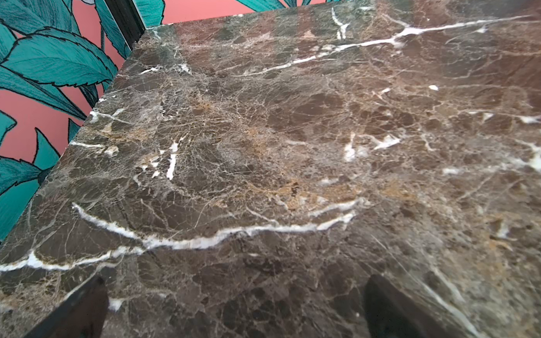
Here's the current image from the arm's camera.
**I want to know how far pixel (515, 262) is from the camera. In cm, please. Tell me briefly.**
About 16.6 cm.

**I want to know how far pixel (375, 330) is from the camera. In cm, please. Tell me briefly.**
About 9.9 cm.

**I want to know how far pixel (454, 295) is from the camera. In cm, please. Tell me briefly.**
About 16.0 cm.

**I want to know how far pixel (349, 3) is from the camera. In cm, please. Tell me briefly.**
About 33.6 cm.

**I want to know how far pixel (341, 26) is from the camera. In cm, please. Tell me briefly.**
About 30.9 cm.

